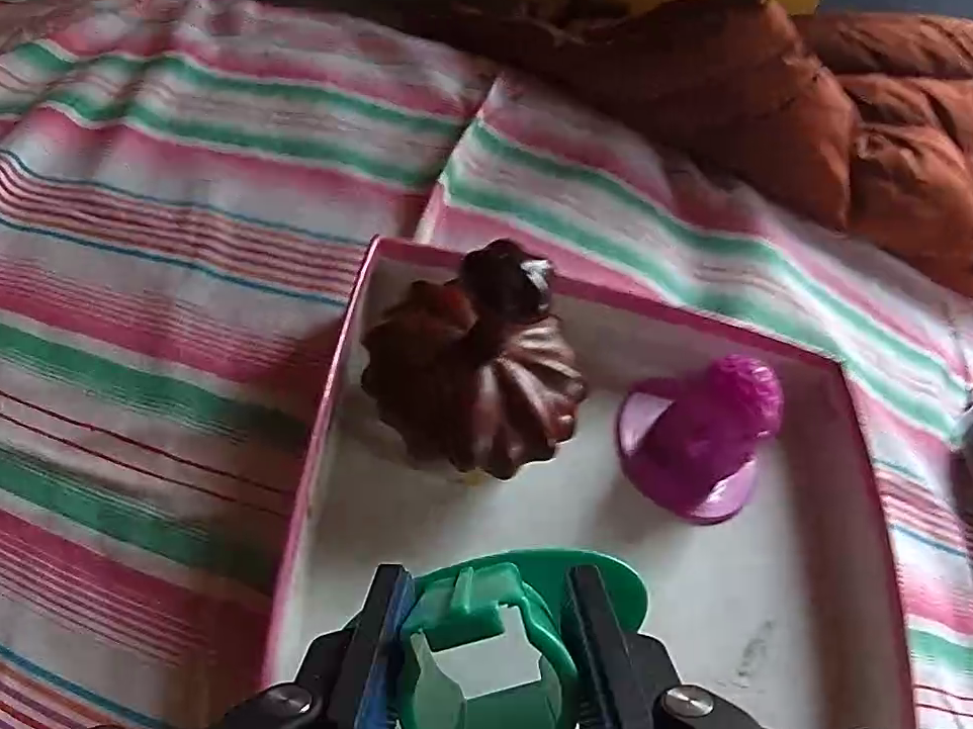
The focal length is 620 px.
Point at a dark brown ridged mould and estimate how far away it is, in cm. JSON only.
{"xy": [475, 388], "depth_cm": 16.0}
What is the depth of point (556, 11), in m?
0.548
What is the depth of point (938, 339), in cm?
32.7
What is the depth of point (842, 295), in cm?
30.7
